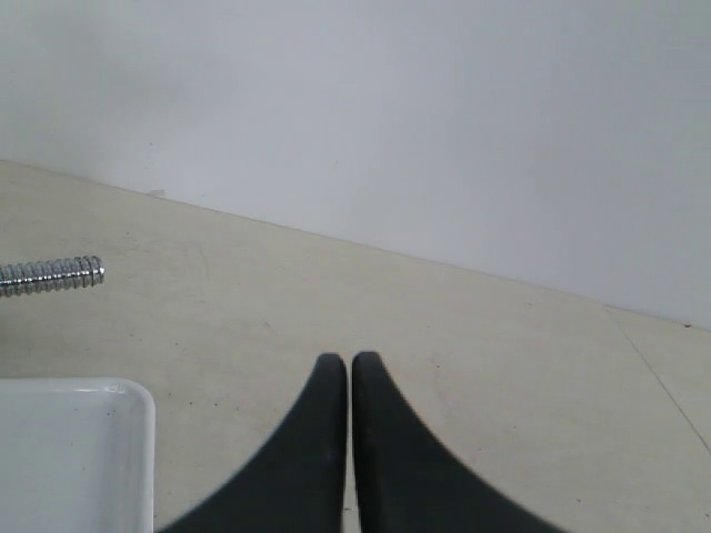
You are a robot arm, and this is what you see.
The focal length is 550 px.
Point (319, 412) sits 0.090 m from the camera.
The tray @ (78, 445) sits 0.339 m from the camera.
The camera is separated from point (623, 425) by 0.491 m.
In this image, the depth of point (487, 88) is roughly 0.607 m.
